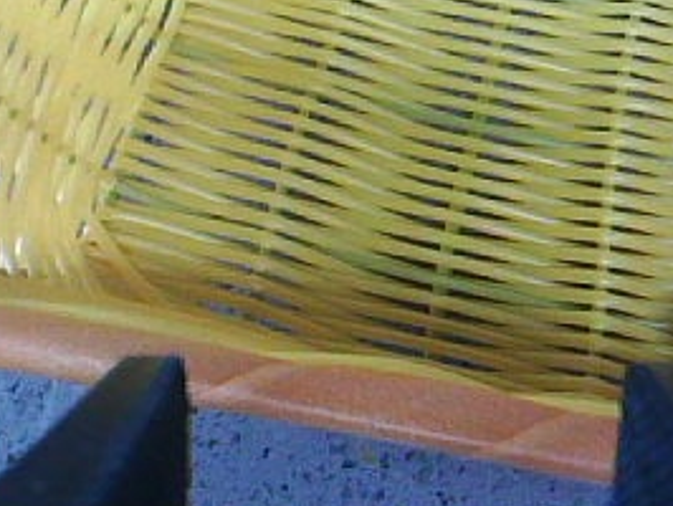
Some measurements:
Q: Can you tell if pixel (616, 492) is more than 200 millimetres away from the camera?
A: No
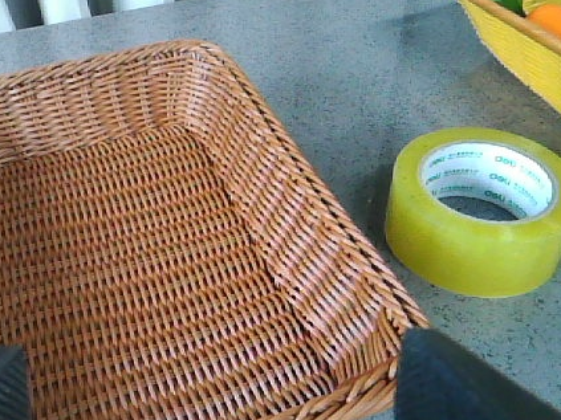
Q: Can you tell if pixel (253, 334) is more than 500 millimetres away from the camera?
A: No
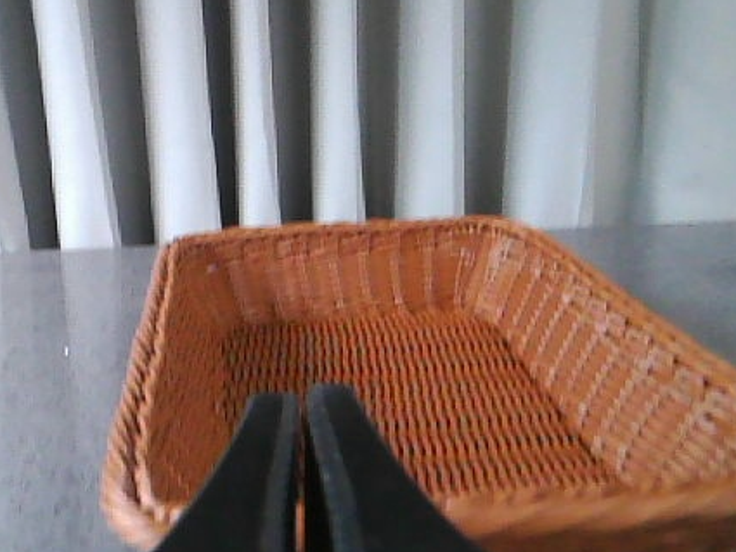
Q: Can you tell if pixel (432, 533) is more than 100 millimetres away from the camera?
A: No
